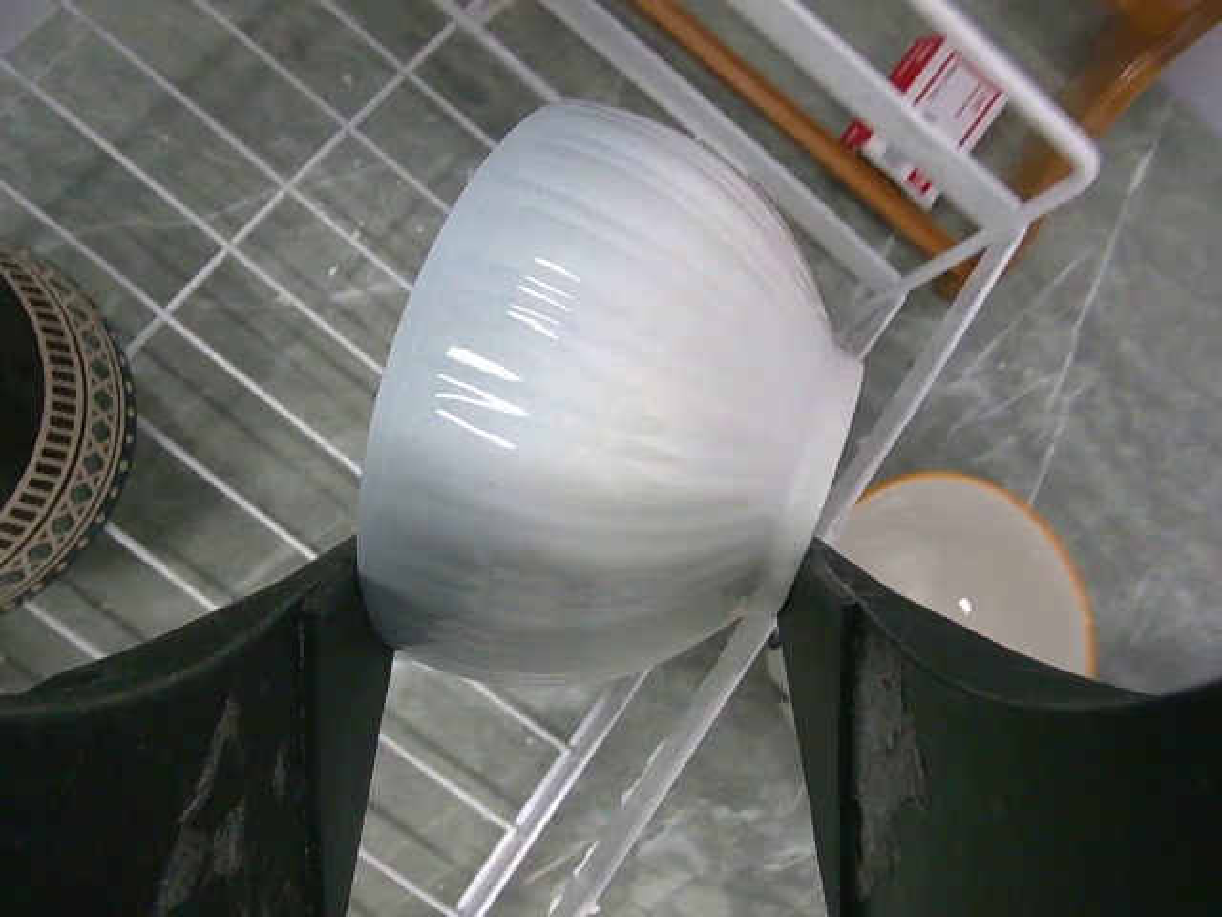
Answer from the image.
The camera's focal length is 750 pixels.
### width check, the white bowl seen at column 617, row 400 vs 20 centimetres: is it wider
Reply YES or NO.
NO.

### Give the 3D distance separating the white bowl seen at column 617, row 400 and the dish rack seen at column 999, row 237.
15 centimetres.

### How far into the scene is the dish rack, counting from the camera?
20 centimetres.

### please estimate depth for the white bowl seen at column 617, row 400
11 centimetres.

